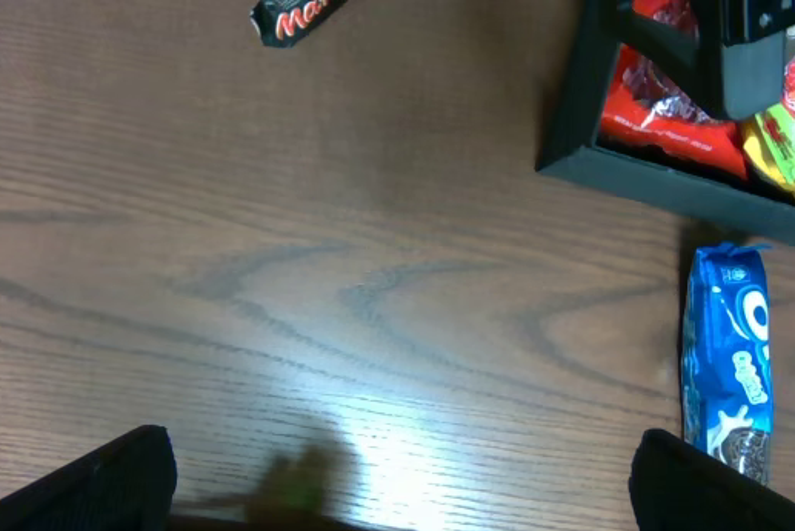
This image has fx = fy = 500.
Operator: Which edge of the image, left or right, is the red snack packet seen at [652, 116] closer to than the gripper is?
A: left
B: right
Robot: B: right
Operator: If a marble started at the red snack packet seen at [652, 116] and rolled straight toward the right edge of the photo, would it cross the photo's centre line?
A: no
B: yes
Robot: A: no
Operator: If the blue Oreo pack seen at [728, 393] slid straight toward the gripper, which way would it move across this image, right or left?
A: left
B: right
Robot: A: left
